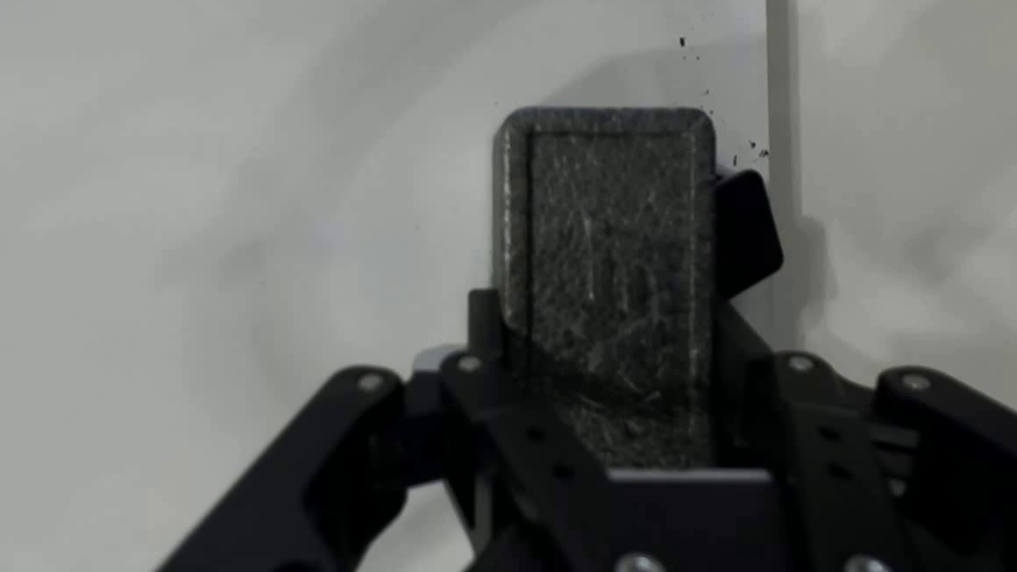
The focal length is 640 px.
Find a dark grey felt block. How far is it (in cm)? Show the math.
Position in the image: (604, 171)
Edges: (497, 286), (713, 288)
Apparent size = sqrt((713 - 497)^2 + (288 - 286)^2) = 216 px
Real size: about 5.1 cm
Depth = focal length * real size / apparent size = 640 * 5.1 / 216 = 15.1 cm
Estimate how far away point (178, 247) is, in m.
0.142
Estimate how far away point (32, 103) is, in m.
0.130
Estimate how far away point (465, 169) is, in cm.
17.3
